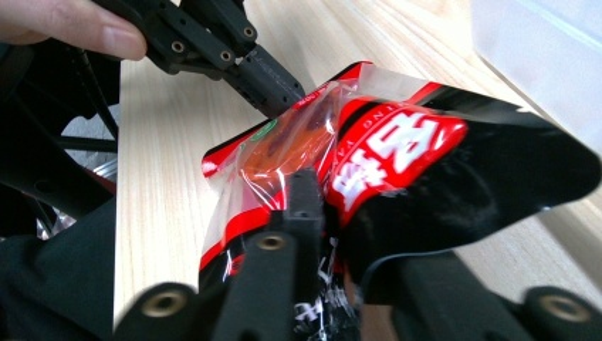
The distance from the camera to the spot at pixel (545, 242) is 11 cm.
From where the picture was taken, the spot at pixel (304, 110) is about 15 cm away.
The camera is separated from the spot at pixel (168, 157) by 21 cm.
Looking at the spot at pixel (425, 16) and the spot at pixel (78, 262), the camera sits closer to the spot at pixel (425, 16).
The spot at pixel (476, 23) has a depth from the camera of 14 cm.
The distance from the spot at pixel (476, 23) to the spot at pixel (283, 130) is 10 cm.
